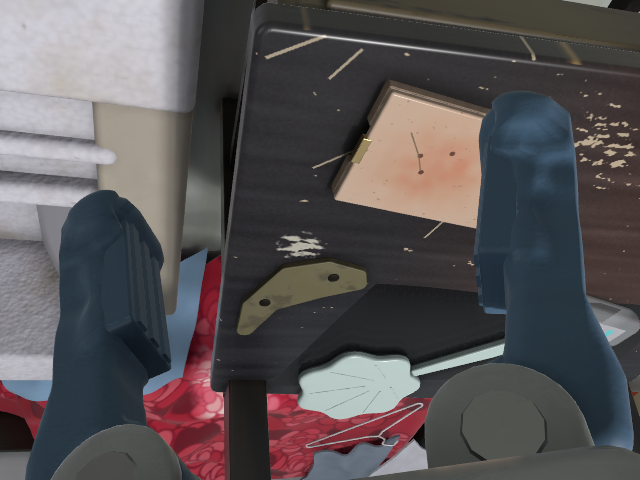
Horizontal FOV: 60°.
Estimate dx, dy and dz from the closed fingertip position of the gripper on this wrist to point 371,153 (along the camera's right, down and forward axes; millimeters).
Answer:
(29, -32, 163)

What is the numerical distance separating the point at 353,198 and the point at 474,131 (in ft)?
0.237

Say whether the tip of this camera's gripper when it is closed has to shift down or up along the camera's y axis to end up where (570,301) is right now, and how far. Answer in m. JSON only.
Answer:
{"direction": "down", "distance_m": 0.021}

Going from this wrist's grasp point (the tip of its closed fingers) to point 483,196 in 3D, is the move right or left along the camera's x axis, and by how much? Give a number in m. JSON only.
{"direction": "right", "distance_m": 0.030}

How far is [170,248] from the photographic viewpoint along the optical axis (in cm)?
58.6

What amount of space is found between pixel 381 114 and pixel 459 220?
0.096 metres

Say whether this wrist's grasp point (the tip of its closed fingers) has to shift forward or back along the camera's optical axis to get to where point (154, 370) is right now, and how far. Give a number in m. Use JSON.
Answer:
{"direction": "back", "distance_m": 0.020}

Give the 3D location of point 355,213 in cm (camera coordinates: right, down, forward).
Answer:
(2.1, -1.6, 33.5)

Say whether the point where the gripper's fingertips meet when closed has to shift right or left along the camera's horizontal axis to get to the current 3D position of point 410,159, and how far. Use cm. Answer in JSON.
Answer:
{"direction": "right", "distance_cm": 5.0}

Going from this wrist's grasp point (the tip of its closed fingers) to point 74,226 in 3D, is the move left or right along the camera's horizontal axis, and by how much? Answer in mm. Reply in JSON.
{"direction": "left", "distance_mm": 47}

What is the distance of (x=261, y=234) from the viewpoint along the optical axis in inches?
13.35

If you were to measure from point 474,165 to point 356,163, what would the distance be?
0.065 m

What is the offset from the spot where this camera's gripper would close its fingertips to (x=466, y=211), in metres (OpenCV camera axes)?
(0.088, -0.004, 0.204)

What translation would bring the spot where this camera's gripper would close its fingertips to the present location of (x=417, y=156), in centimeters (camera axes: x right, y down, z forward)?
(5.3, -3.1, 16.8)

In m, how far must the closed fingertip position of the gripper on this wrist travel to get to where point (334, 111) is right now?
0.165

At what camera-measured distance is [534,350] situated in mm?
71

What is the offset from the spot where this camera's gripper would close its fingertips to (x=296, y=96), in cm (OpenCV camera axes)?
(-0.9, -5.7, 14.7)

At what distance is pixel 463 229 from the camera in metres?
0.358

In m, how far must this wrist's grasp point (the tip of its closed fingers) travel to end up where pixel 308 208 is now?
0.205

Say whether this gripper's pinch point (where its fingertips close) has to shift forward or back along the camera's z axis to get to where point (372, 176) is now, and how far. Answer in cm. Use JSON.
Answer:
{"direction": "forward", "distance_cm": 17.5}
